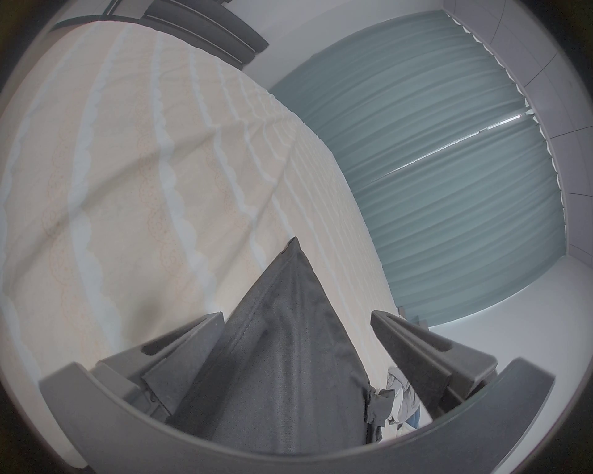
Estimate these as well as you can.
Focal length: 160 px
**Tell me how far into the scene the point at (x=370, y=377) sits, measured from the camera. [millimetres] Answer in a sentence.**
Relative to the camera, the point at (x=370, y=377) sits at a depth of 305 mm.

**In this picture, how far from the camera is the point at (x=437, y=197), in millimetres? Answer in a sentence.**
From where the picture was taken, the point at (x=437, y=197) is about 1093 mm away.

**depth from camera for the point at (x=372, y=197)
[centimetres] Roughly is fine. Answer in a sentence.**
Seen from the camera, the point at (x=372, y=197) lies at a depth of 134 cm.

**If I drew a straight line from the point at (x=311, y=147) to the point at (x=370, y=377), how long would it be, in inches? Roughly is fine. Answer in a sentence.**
The Euclidean distance from the point at (x=311, y=147) to the point at (x=370, y=377) measures 32 in.

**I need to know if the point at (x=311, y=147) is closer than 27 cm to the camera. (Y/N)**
N

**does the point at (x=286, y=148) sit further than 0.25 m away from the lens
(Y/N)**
Y

